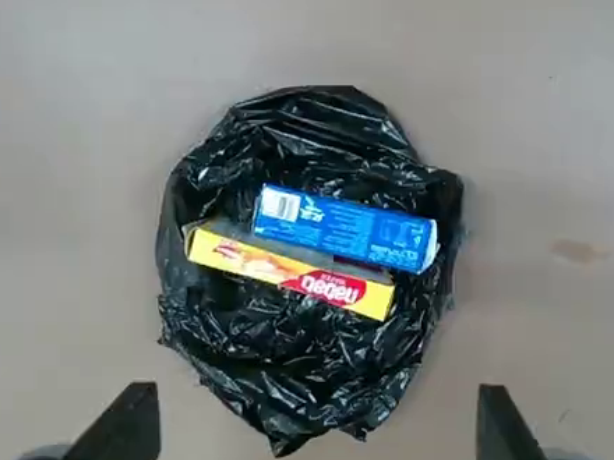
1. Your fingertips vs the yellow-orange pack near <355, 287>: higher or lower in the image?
lower
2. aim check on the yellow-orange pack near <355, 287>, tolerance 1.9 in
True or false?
false
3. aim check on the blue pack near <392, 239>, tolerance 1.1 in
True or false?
false
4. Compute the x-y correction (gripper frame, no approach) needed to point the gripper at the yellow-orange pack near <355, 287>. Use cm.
0.7 cm right, 6.2 cm down
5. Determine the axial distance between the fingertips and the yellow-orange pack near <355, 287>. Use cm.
35.9 cm
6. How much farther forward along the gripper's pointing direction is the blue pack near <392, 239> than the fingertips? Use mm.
394 mm
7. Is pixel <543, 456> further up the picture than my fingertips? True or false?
false
